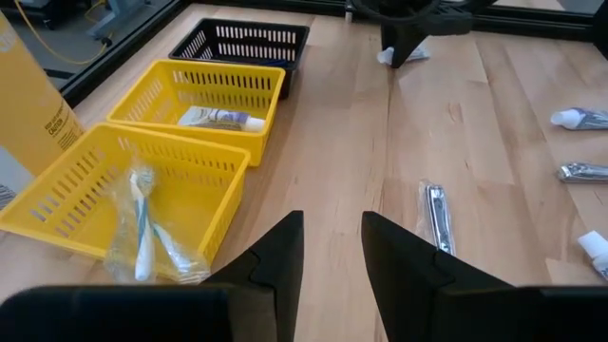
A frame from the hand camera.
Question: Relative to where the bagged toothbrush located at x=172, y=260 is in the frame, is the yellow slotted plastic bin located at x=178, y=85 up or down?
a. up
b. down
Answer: a. up

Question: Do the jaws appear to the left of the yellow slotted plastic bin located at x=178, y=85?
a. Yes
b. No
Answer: b. No

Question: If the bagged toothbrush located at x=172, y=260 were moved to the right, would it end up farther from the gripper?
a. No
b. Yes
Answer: a. No

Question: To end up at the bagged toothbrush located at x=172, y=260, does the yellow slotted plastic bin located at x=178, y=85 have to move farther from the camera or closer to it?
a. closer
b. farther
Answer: a. closer

